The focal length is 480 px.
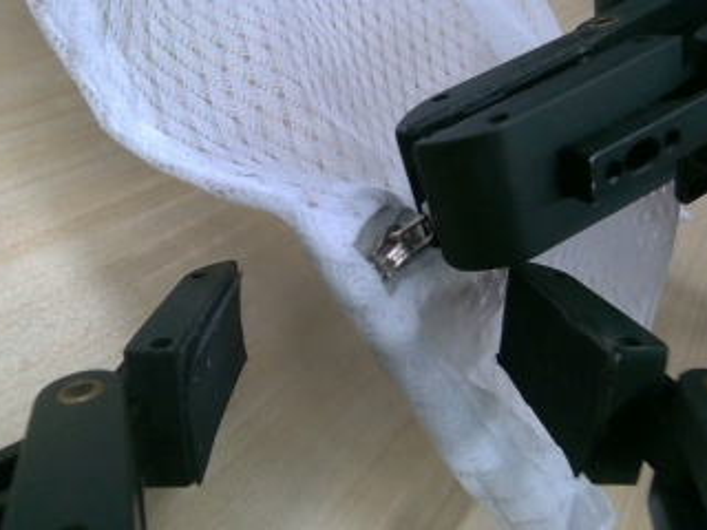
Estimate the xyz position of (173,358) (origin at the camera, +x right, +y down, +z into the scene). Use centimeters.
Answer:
(-2.5, 1.3, 6.4)

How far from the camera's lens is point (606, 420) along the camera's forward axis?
0.230ft

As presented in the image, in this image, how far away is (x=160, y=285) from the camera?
0.355 ft

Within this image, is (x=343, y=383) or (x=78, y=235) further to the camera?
(x=343, y=383)

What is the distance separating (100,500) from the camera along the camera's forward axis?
46 mm

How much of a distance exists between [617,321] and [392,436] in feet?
0.244

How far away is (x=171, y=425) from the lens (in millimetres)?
66

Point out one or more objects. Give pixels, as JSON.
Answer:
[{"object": "zipper slider", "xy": [396, 239]}]

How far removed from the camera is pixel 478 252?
8.3 cm

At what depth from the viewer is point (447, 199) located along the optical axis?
81 millimetres

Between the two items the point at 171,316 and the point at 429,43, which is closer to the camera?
the point at 171,316

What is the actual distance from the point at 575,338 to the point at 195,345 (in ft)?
0.187

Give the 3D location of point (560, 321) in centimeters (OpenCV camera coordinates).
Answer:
(3.3, 0.9, 7.9)

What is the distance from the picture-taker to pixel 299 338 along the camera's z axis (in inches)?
4.92

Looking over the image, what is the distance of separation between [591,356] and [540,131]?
3.4 cm

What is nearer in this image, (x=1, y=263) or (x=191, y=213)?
(x=1, y=263)

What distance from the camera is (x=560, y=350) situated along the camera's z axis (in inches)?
3.10
